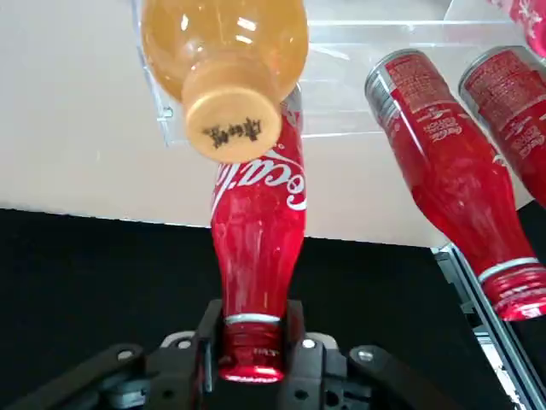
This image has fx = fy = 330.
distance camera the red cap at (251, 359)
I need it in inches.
4.7
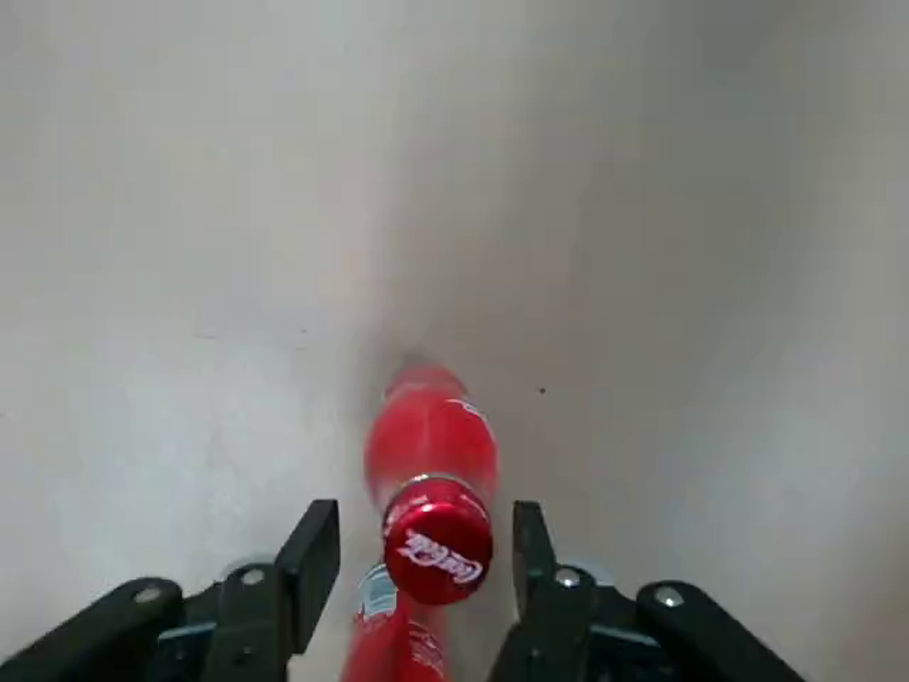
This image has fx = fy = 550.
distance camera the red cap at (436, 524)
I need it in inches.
5.3
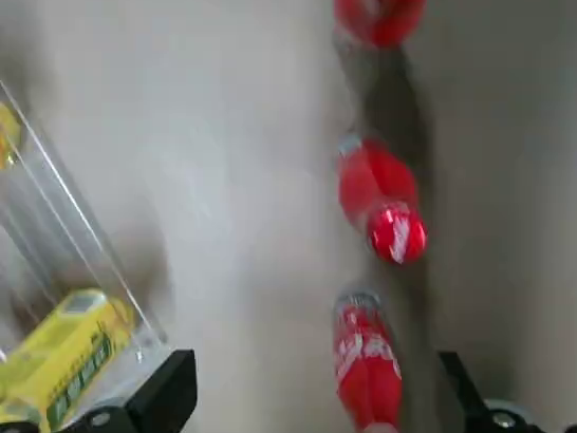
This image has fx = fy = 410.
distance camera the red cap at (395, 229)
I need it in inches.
7.7
